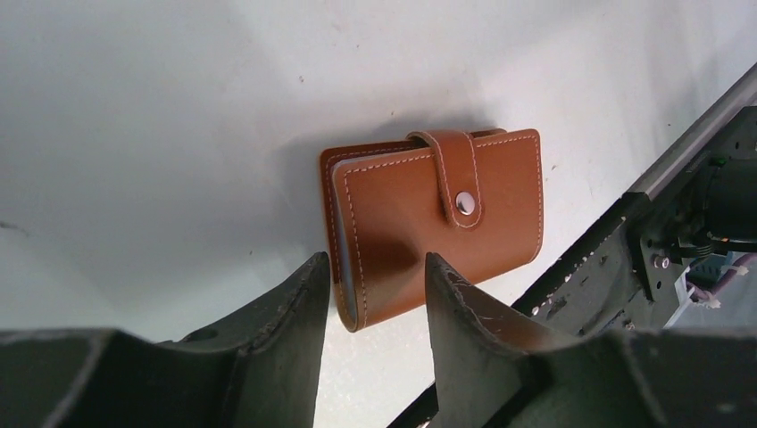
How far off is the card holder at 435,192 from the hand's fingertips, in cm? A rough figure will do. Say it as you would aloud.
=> four centimetres
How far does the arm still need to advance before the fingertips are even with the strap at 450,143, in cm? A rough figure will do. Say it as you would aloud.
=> four centimetres
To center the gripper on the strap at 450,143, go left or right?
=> right
